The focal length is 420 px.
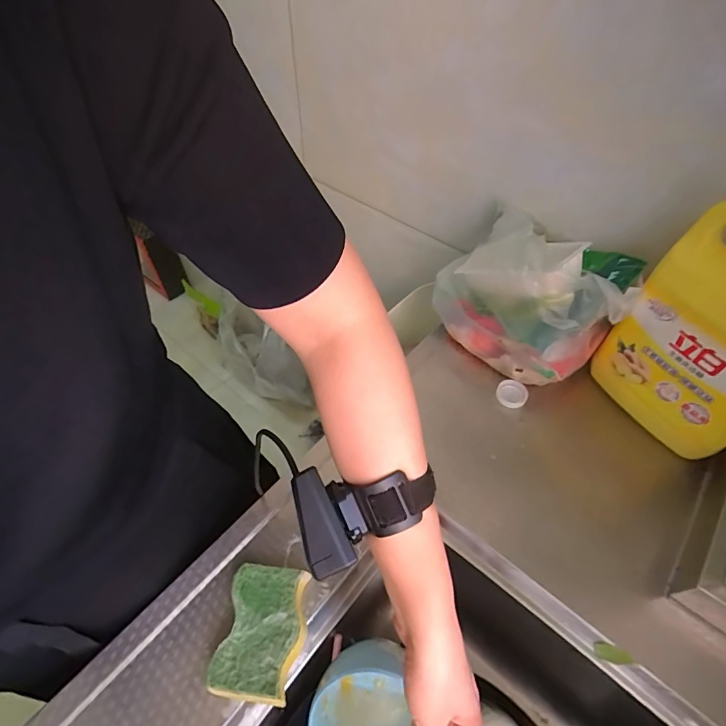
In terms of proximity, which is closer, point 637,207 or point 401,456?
point 401,456

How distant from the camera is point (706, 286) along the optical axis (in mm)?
417

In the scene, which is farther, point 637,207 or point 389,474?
point 637,207

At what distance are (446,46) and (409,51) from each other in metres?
0.09

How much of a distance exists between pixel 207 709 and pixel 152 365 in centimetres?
30.8

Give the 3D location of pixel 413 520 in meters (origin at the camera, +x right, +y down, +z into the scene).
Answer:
(0.032, 0.101, 0.270)

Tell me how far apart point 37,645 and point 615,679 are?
514 mm

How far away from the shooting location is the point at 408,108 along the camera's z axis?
701 mm

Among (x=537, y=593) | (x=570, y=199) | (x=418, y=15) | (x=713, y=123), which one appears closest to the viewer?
(x=537, y=593)

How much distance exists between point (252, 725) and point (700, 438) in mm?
545

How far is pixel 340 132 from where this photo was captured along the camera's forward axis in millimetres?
794

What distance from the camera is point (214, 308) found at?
58.05 inches

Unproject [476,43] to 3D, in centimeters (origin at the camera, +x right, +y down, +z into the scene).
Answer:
(12.9, -36.1, 47.6)

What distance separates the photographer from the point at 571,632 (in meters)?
0.42

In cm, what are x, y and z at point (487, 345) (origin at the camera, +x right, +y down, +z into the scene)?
(17.2, -2.4, 58.4)

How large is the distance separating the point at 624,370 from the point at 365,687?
0.47m

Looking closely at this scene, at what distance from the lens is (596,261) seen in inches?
20.96

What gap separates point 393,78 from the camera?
2.230 ft

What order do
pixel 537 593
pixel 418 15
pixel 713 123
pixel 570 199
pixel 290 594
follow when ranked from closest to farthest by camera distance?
pixel 290 594
pixel 537 593
pixel 418 15
pixel 713 123
pixel 570 199

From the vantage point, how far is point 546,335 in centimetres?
50.7

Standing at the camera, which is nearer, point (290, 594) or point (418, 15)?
point (290, 594)

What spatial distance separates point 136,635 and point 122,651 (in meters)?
0.01

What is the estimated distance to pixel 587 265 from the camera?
538 mm
